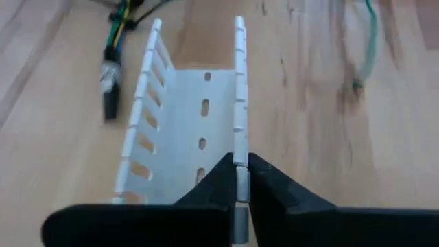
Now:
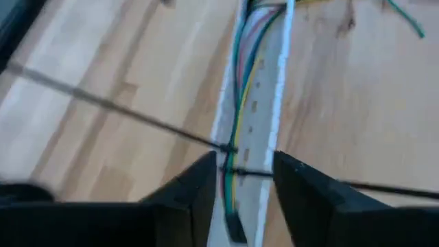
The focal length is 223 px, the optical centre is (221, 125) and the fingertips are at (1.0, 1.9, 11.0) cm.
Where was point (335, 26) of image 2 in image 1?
[334, 95]
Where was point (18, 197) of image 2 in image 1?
out of view
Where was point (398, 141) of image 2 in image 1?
out of view
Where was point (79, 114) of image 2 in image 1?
out of view
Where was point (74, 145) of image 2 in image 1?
out of view
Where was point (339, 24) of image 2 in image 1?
[340, 91]
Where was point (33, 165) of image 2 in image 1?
out of view
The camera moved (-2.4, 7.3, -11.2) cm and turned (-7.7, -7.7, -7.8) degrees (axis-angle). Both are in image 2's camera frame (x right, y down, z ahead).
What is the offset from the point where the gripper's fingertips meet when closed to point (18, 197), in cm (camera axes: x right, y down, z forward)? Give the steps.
Same point in image 1: out of view, so can't triangulate
Depth: about 22.9 cm
Right of the camera: about -21.2 cm
Down from the camera: about 7.5 cm
From the fingertips = (right, down, depth) - fingertips = (-21.2, 7.5, 22.9) - (1.0, 1.9, 11.0) = (-22.2, 5.6, 11.9) cm
Between the fingers? no
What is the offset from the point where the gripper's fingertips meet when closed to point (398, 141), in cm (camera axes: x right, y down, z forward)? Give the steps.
Same point in image 1: out of view, so can't triangulate
Depth: about 19.6 cm
Right of the camera: about 15.8 cm
Down from the camera: about 1.4 cm
From the fingertips = (right, down, depth) - fingertips = (15.8, 1.4, 19.6) - (1.0, 1.9, 11.0) = (14.8, -0.5, 8.6) cm
Between the fingers? no
